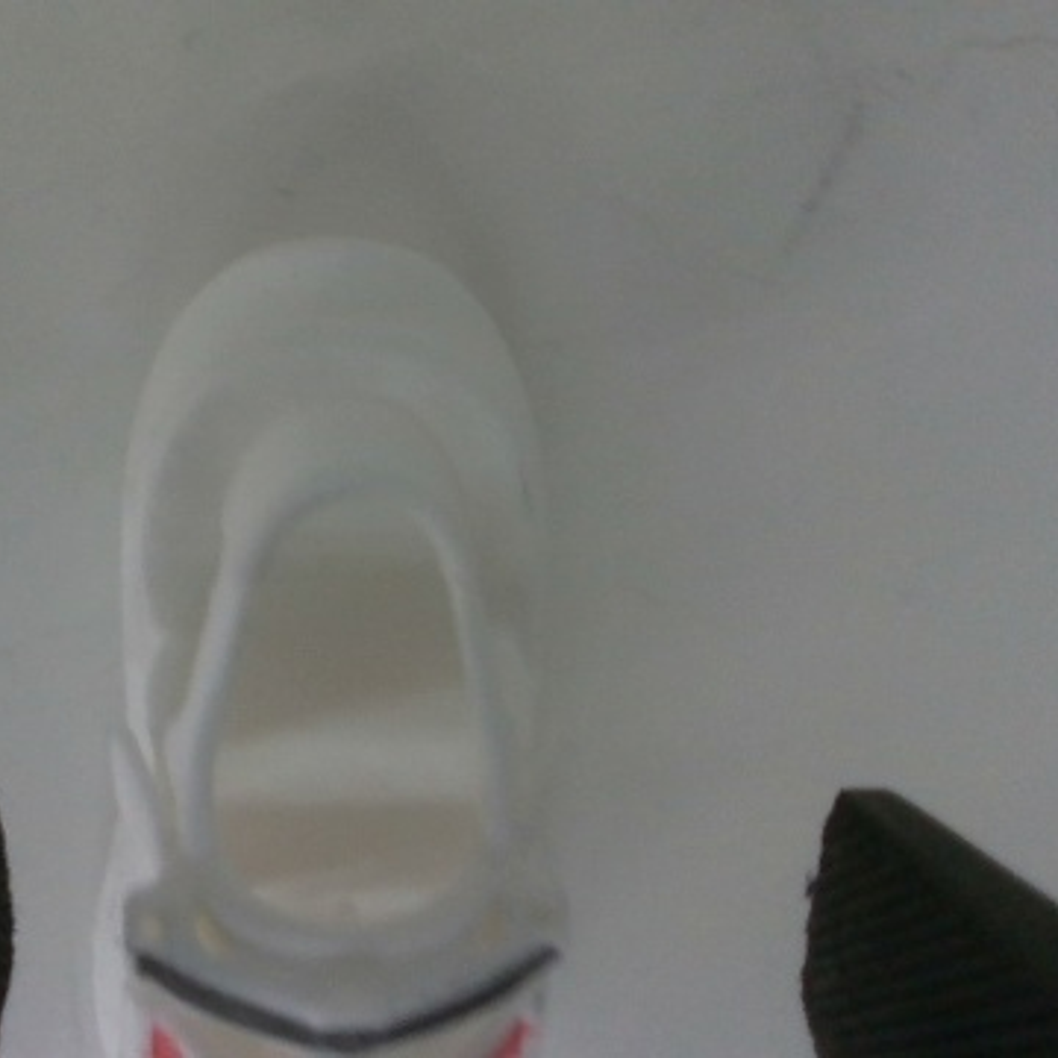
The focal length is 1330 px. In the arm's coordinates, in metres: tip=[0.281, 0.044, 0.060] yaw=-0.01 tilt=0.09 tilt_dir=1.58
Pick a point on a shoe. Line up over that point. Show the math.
Shoe: at (339, 636)
Spot straight below the gripper: (398, 694)
Error right in the picture ≈ -0.007 m
Error up in the picture ≈ 0.007 m
Picture right, in the arm's axes = (cos(yaw), sin(yaw)) = (cos(-0.01), sin(-0.01)) = (1.000, -0.010)
Picture up, in the arm's axes = (-sin(yaw), cos(yaw)) = (0.010, 1.000)
Move = error right × picture right + error up × picture up = -0.007 × (1.000, -0.010) + 0.007 × (0.010, 1.000) = (-0.007, 0.007) m
New position = tip + move = (0.281, 0.044) + (-0.007, 0.007) = (0.274, 0.051) m
Distance to move = √((-0.007)² + 0.007²) = 0.010 m
Already lined up (within 0.02 m)? 0.010 < 0.02, so yes
